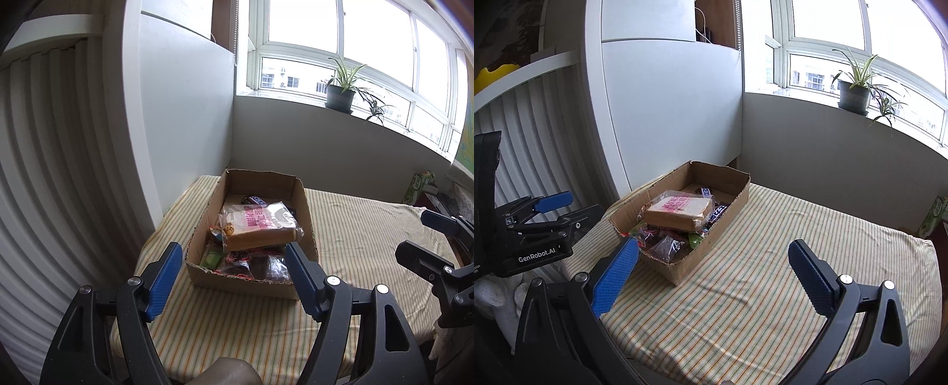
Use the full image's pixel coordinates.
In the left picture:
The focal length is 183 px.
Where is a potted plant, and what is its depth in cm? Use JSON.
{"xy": [341, 94], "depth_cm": 61.8}
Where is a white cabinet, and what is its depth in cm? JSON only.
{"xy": [184, 104], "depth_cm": 34.2}
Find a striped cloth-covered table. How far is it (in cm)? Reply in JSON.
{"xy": [371, 237], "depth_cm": 31.9}
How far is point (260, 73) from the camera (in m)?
1.238
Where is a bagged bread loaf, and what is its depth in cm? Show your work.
Pixel: (258, 228)
Endpoints: (221, 229), (296, 220)
Apparent size = √((296 − 221)² + (229 − 220)²) = 76 px
Actual size ≈ 11.2 cm
Depth = focal length × actual size / apparent size = 183 × 11.2 / 76 = 27.0 cm
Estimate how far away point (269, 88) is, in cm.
132.7
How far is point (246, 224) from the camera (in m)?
0.265
